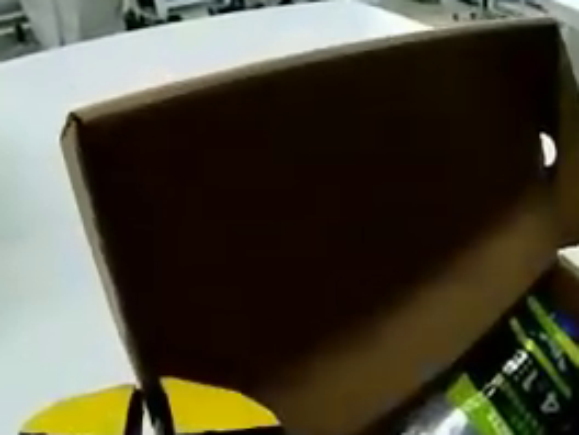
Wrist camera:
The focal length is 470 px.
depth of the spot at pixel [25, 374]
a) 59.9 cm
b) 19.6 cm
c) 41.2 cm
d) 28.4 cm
d

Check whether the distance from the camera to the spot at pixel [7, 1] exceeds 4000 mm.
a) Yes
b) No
b

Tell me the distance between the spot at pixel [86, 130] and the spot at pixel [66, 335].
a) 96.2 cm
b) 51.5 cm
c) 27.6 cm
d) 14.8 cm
c

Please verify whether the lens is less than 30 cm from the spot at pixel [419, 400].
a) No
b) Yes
b

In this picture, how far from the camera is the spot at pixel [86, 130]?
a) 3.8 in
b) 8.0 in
a

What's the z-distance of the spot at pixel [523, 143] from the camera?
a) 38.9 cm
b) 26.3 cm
b

